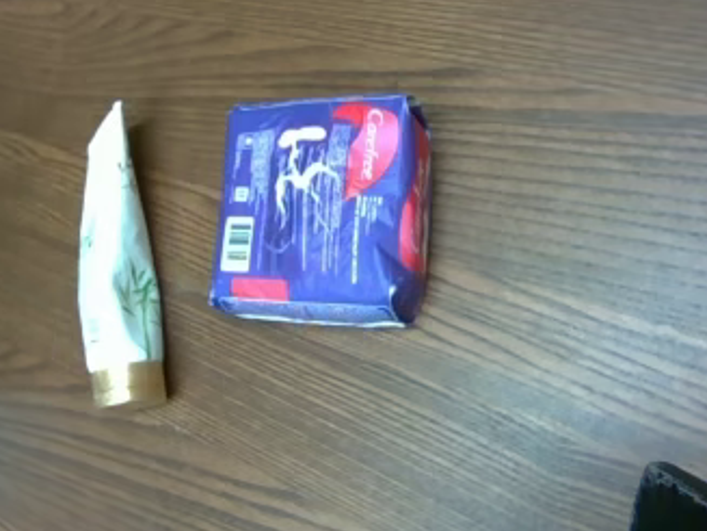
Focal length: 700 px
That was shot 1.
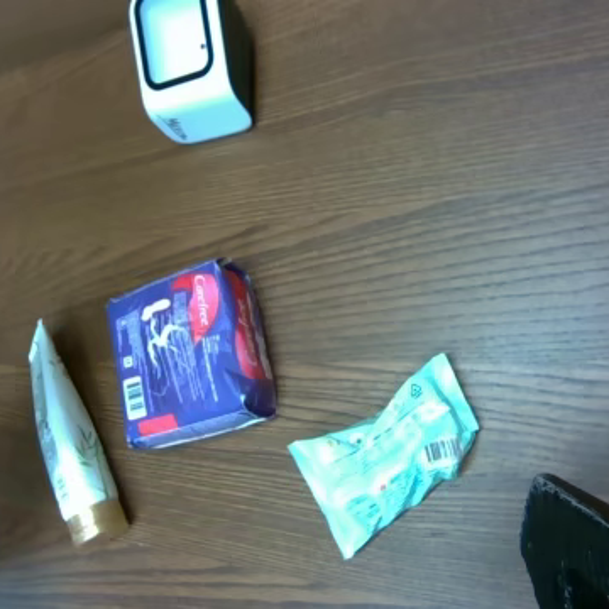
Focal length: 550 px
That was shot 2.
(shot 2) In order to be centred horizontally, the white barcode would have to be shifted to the right.
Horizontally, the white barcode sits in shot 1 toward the left.
